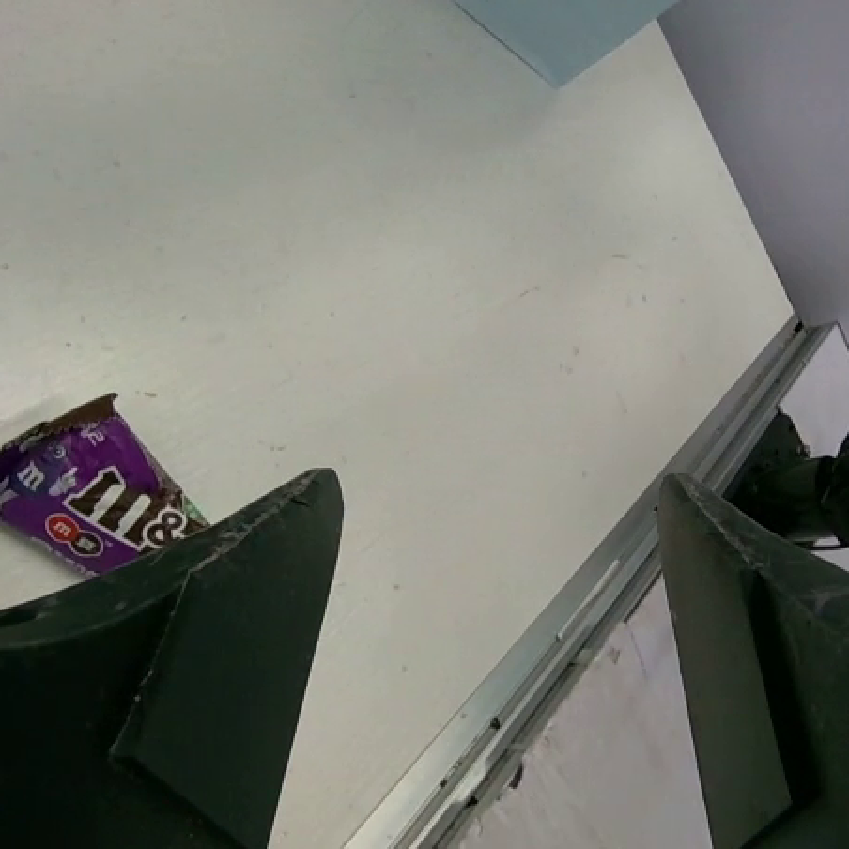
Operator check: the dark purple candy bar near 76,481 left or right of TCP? Pretty sure it's left.
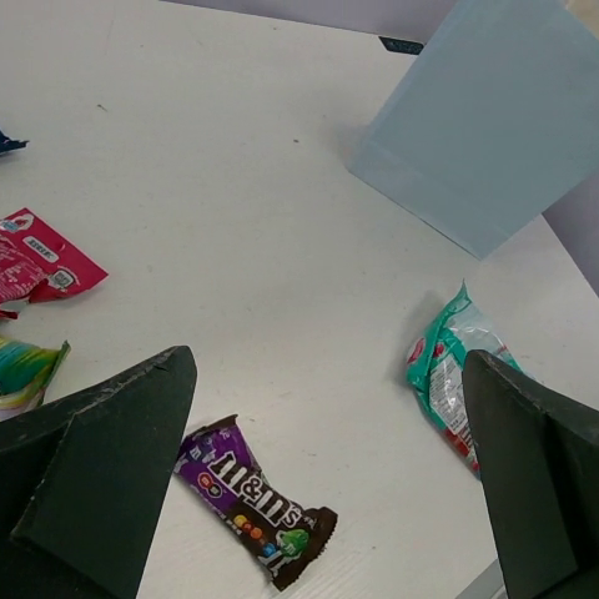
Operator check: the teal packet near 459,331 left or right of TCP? Pretty sure it's right.
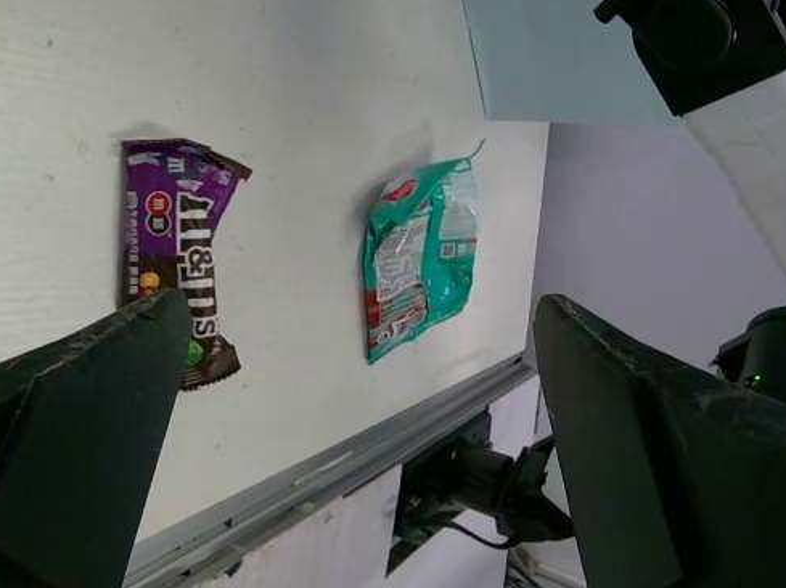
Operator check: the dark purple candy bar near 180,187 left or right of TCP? Pretty sure it's left.
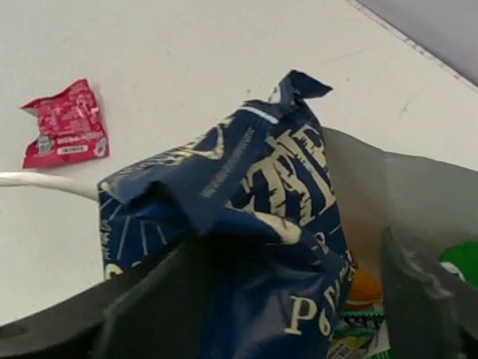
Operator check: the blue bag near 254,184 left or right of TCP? Pretty sure it's left.
